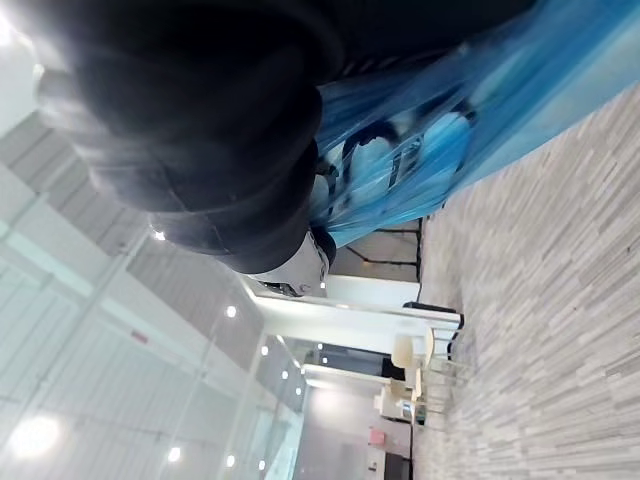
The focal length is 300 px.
- Now determine: the surface at [21, 359] or the surface at [631, 92], which is farther from the camera?
- the surface at [21, 359]
- Which of the two, the surface at [608, 182] or the surface at [511, 361], is further from the camera?
- the surface at [511, 361]
- What's the distance to the surface at [539, 359] from the camera position?
- 161 centimetres
- Give the 3D distance separating the surface at [631, 92] and the surface at [21, 359].
- 424 centimetres
- In this picture, how far from the camera is the surface at [550, 326]?
- 152 centimetres
- Range to the surface at [601, 402]?
- 111 centimetres
